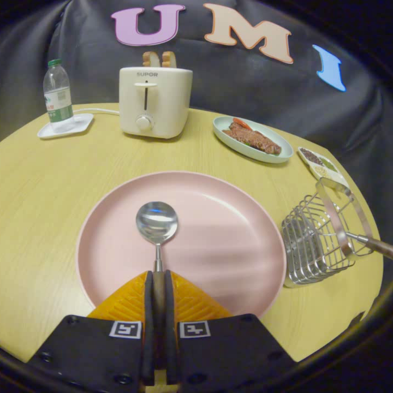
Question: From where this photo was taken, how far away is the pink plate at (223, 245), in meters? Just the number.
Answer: 0.189

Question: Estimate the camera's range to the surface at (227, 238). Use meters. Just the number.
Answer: 0.196

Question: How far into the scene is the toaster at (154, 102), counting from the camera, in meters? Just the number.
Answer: 0.265

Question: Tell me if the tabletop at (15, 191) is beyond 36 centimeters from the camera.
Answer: no

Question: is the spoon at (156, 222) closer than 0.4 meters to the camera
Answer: yes

